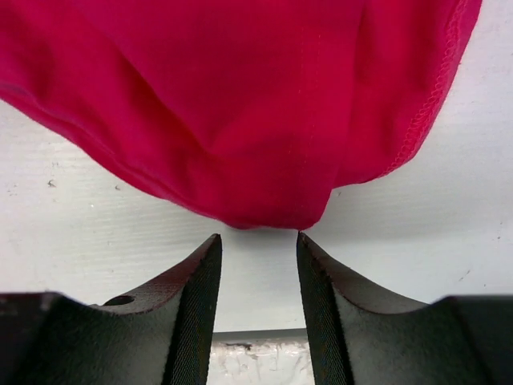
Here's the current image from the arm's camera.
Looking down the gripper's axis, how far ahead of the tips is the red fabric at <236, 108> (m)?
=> 0.014 m
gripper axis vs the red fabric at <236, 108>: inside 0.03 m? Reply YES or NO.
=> NO
